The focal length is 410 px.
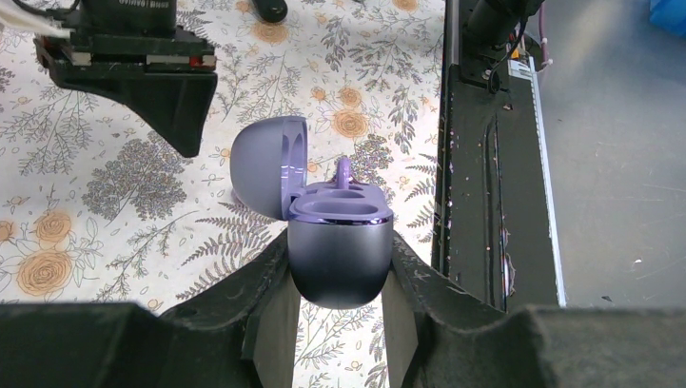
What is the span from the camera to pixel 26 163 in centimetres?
38.3

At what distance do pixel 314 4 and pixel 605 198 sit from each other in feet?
1.510

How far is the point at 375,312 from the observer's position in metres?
0.379

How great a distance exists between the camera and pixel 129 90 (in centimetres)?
27.0

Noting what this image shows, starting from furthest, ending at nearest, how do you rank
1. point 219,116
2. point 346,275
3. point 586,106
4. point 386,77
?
point 586,106
point 386,77
point 219,116
point 346,275

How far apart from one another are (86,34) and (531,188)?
45.2cm

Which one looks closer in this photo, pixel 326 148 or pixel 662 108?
pixel 326 148

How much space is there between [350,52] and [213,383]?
52.5 centimetres

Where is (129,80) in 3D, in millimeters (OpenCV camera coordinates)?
(-140, -75, 268)

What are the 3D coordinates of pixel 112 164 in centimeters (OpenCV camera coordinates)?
(-22.5, -2.8, 39.9)

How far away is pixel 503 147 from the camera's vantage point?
1.646 feet

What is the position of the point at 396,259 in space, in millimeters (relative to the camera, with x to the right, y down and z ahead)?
(14, 17, 110)

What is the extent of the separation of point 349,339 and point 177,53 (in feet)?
0.876

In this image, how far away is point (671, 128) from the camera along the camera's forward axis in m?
0.586

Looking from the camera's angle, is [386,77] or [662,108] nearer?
[386,77]

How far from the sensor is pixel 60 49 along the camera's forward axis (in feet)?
0.776

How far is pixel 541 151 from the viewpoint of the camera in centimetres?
51.3

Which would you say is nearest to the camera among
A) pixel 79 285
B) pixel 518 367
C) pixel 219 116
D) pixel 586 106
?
pixel 518 367

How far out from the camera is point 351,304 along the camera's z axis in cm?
10.4

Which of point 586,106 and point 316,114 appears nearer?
point 316,114

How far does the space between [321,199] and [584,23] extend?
76.2 cm

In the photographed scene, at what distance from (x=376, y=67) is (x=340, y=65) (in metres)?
0.048

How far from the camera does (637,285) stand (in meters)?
0.444
